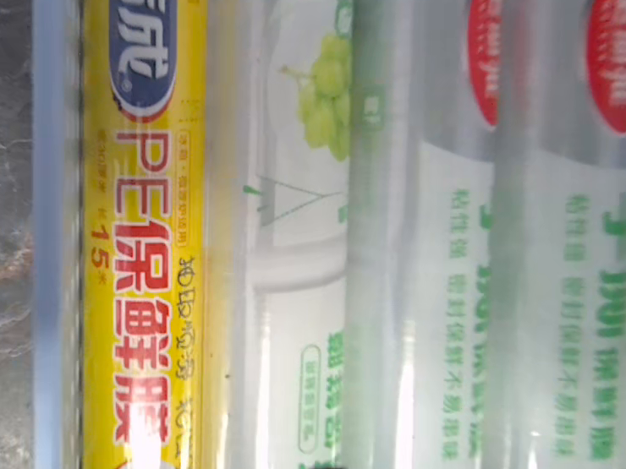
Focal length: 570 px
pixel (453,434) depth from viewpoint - 8 in
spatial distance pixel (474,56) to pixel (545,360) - 4 in
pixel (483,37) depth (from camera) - 8 in
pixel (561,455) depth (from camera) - 9 in
